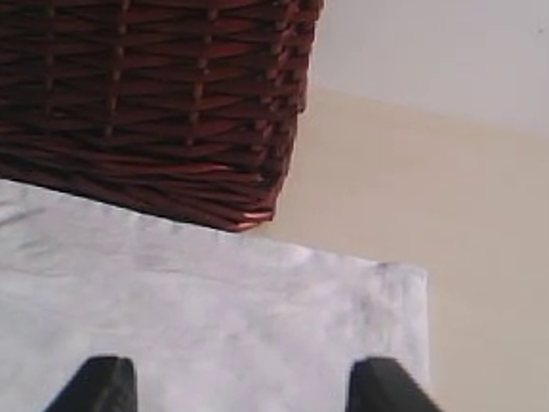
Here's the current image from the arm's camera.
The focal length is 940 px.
Operator: Estimate how far from the lens pixel (540, 273) is. In inches, please. No need to be exact.
Robot: 21 inches.
Operator: Using depth, how far is pixel (21, 226) from pixel (397, 281), in inches? No need to be exact.
Robot: 8 inches.
Operator: What's the range from the camera to pixel (384, 315), in inches? No need to be exact.
Robot: 19 inches.
Operator: What's the camera depth reading for pixel (21, 226), in inches? No need to be exact.
Robot: 20 inches.
